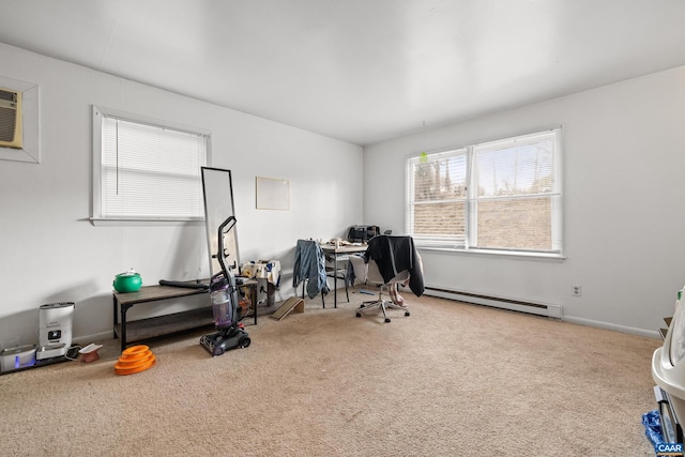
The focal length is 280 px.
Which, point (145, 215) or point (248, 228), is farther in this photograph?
point (248, 228)

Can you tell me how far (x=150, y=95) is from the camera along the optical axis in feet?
10.2

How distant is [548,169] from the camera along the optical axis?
11.6 ft

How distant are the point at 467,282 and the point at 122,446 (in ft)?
13.2

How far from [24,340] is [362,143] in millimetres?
5028

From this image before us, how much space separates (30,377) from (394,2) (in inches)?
149

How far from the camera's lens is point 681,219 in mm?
2725

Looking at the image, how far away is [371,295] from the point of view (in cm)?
455

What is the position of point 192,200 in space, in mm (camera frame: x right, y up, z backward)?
(-1812, 335, -3424)

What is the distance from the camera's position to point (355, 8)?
1972mm

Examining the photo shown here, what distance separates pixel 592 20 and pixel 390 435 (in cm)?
313

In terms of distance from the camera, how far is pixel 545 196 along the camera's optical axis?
3.52m

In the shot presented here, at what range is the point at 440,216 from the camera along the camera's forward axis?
453 centimetres

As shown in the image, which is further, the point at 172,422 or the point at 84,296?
the point at 84,296

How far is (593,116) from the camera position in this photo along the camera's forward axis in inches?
125

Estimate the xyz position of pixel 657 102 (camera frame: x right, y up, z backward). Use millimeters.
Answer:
(3126, 1252, -2818)

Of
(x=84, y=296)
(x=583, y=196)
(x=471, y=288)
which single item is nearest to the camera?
(x=84, y=296)

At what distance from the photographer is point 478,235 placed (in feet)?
13.5

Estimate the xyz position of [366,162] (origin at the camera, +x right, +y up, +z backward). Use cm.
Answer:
(47, 129, -553)

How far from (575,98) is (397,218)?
279 cm

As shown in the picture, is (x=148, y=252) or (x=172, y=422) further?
(x=148, y=252)

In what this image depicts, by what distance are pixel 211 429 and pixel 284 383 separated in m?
0.55

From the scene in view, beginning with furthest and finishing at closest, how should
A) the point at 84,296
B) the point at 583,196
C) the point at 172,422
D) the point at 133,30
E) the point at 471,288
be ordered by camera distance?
the point at 471,288 → the point at 583,196 → the point at 84,296 → the point at 133,30 → the point at 172,422
